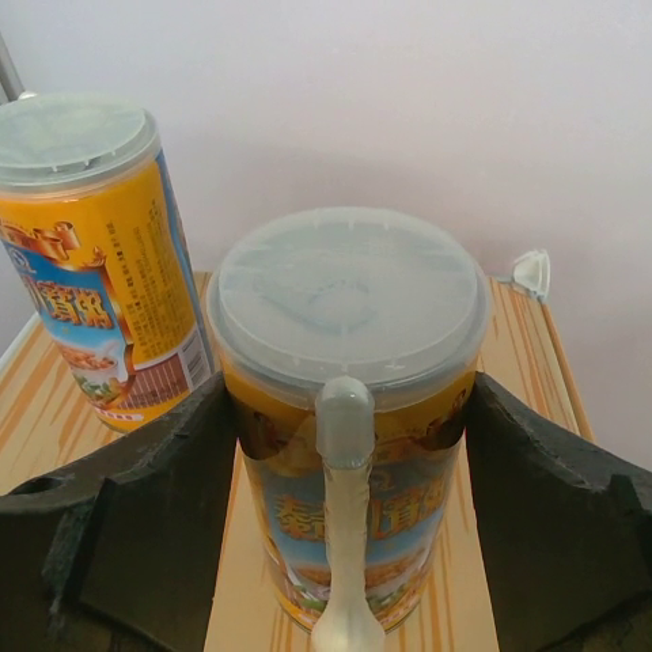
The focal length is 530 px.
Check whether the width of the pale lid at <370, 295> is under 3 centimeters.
no
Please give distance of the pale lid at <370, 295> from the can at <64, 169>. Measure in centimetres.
11.7
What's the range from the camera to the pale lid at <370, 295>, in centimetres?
11.7
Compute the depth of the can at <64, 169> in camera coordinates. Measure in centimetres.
16.8
